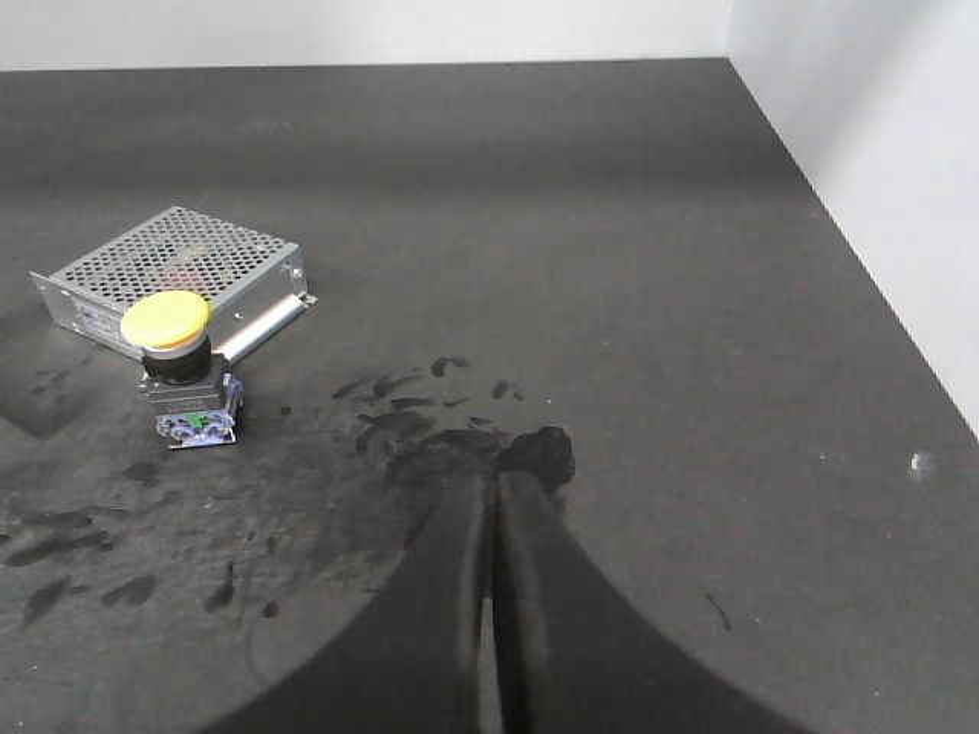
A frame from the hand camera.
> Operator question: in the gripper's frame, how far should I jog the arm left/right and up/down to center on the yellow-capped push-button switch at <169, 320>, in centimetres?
14.1 left and 4.3 down
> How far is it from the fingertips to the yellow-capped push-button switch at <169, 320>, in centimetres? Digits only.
26.7
